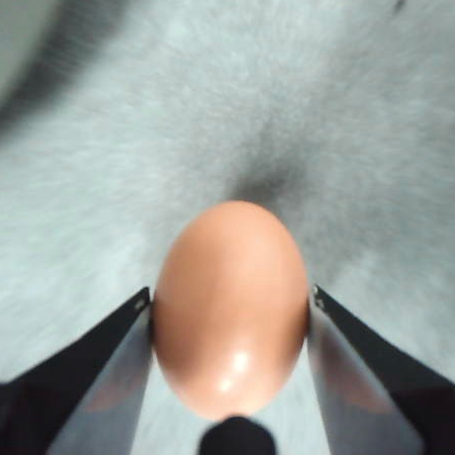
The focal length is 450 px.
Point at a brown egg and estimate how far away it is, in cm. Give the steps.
Position in the image: (230, 305)
Edge pixels: (153, 310), (306, 310)
Span in pixels = 306 - 153 = 153 px
Real span ~ 3.9 cm
Depth = focal length * real span / span in pixels = 450 * 3.9 / 153 = 11.5 cm
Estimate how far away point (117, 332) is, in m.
0.101
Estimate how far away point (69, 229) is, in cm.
17.1
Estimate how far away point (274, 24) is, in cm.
15.8
